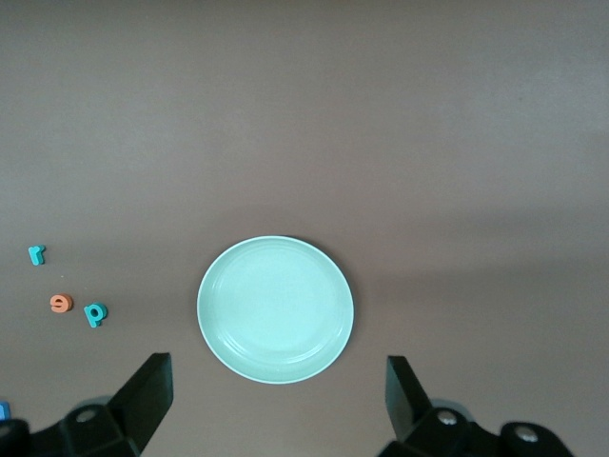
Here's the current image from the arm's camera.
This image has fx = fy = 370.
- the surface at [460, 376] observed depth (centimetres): 48.7
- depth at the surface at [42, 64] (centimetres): 44.7
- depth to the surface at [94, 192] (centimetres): 47.4
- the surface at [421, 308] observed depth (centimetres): 47.4
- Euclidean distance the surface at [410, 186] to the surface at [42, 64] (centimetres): 47.5
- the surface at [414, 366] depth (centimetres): 48.8
